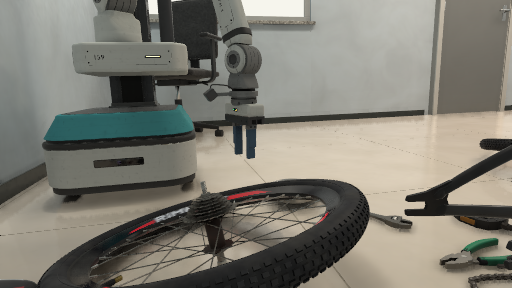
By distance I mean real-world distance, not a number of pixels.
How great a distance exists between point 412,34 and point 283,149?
223.9 cm

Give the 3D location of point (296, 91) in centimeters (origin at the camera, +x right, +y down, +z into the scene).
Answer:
(37.7, -48.8, 287.9)

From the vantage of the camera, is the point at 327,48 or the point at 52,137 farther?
the point at 327,48

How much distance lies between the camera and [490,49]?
3198mm

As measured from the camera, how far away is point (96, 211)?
87.9 centimetres

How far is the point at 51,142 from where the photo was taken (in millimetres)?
897

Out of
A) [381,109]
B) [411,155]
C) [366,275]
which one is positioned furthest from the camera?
[381,109]

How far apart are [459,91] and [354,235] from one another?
351.2 centimetres

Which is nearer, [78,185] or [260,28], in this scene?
[78,185]

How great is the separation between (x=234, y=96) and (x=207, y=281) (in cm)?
49.5

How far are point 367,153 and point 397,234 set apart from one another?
0.866m

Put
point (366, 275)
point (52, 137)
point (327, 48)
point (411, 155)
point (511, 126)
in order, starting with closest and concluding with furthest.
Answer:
point (366, 275), point (52, 137), point (411, 155), point (511, 126), point (327, 48)

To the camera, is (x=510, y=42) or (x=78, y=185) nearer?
(x=78, y=185)

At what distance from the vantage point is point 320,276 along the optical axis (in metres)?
0.548

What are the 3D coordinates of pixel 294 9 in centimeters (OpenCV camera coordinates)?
(34.8, -121.6, 279.8)

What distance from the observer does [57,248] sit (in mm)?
675

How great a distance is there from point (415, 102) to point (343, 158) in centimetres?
219.6

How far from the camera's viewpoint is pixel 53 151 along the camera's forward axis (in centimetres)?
88.6

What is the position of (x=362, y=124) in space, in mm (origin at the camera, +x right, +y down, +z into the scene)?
(900, -165, 2617)

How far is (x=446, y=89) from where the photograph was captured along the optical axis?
10.382 feet

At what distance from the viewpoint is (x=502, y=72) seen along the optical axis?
3.283m

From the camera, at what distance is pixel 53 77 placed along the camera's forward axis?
1.425 m

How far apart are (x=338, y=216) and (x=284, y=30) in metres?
2.617
